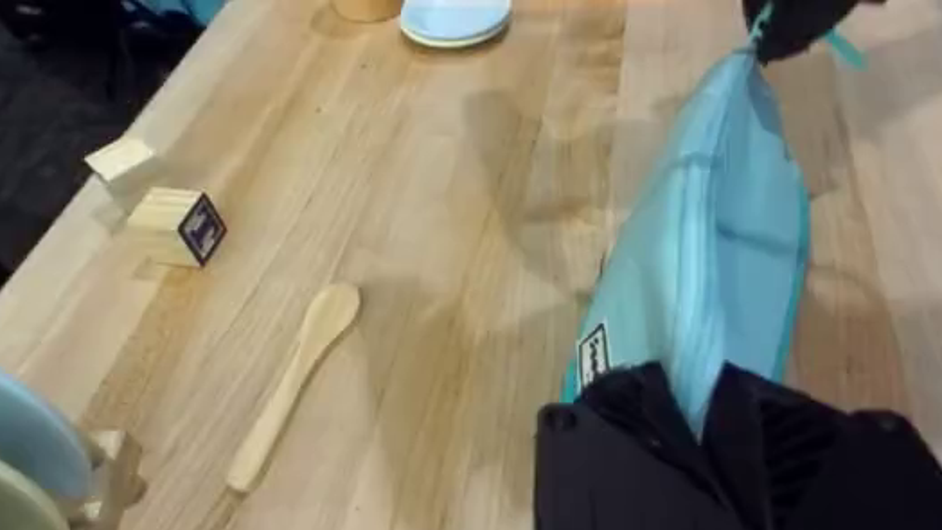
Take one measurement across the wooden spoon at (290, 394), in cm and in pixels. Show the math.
Actual size ≈ 11.1 cm
Opposite edges: (241, 493), (345, 284)
Apparent size = sqrt((345 - 241)^2 + (493 - 284)^2) = 233 px
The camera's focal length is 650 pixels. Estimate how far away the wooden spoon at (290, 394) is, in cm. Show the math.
Distance from the camera = focal length * actual size / apparent size = 650 * 11.1 / 233 = 31.0 cm
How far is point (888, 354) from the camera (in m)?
0.294
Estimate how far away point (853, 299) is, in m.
0.313
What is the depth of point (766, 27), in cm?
28.6
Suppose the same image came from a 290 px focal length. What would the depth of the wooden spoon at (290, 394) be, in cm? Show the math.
Distance from the camera = focal length * actual size / apparent size = 290 * 11.1 / 233 = 13.8 cm
